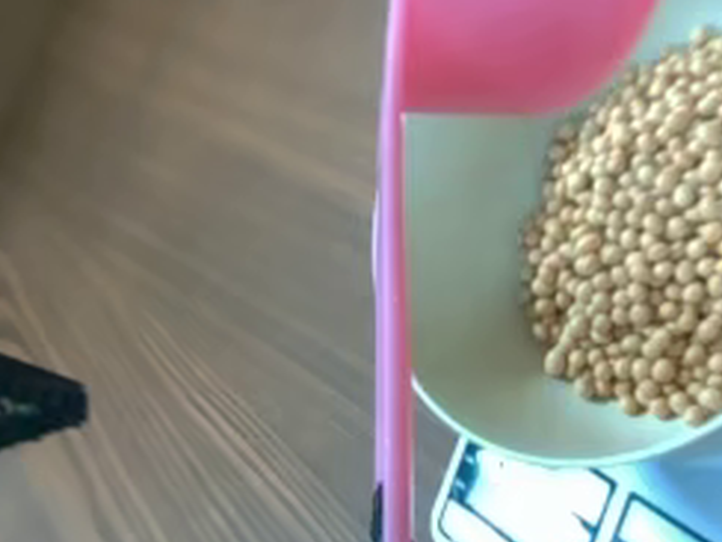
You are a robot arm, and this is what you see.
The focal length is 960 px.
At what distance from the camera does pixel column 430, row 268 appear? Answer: 31 cm
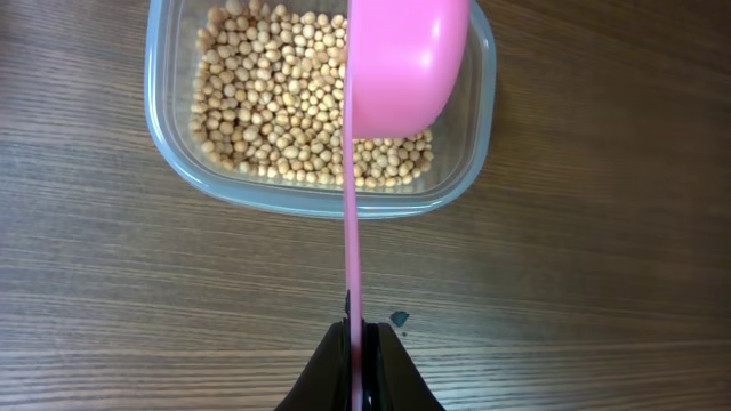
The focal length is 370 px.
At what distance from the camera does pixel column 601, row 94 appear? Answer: 29 cm
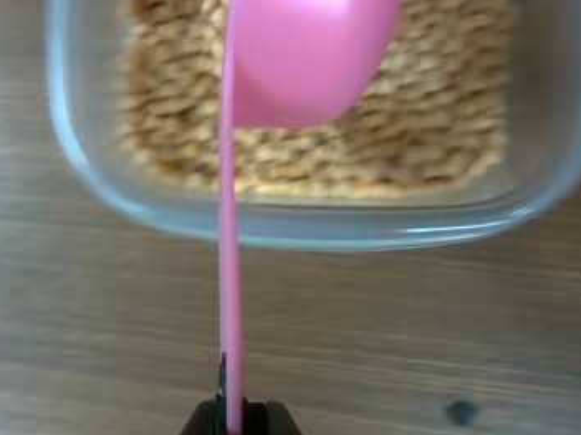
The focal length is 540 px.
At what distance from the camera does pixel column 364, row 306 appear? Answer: 23 cm
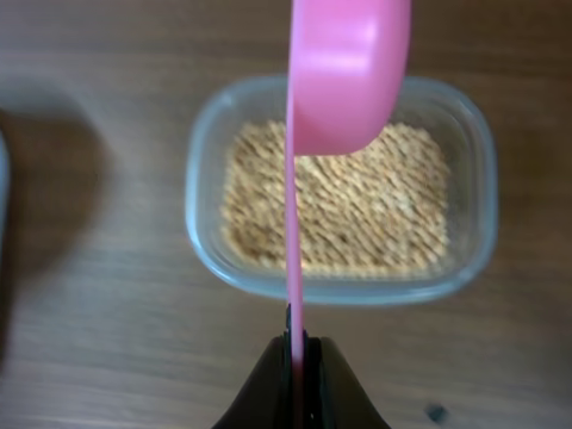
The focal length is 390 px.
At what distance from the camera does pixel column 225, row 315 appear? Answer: 27 cm
